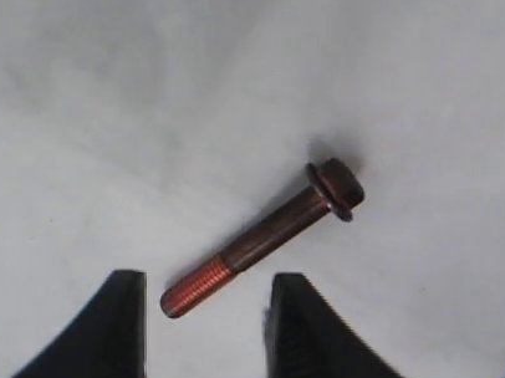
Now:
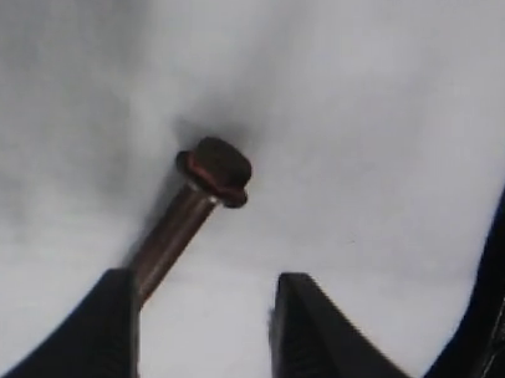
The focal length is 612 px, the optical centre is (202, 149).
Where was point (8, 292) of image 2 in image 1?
[135, 228]
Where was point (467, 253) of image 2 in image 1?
out of view
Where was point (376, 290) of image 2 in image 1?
[425, 343]
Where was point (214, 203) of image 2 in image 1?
[329, 208]
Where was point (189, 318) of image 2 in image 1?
[263, 307]
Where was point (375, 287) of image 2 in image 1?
[425, 340]
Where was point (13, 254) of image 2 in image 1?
[152, 198]
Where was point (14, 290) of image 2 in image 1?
[140, 228]
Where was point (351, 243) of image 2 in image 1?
[419, 292]
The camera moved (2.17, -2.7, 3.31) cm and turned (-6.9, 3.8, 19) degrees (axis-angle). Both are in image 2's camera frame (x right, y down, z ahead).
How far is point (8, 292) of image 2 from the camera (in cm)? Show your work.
In image 1: (135, 228)
Lens distortion: small
Without the rotation = (135, 228) rotated by (6.9, -3.8, -19) degrees = (113, 180)
Shift in y = 180 - 292 = -112 px
Pixels from centre = 180 - 149 = 31 px
Depth = (focal length * move down - pixels from centre * move ahead) / shift = (612 * (-2.7) - 31 * 3.31) / (-112) = (-1652.4 - 102.61) / (-112) = -1755.01 / (-112) = 15.7 cm
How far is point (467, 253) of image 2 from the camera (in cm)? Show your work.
In image 1: out of view, so can't triangulate
Estimated depth ≈ 17.9 cm
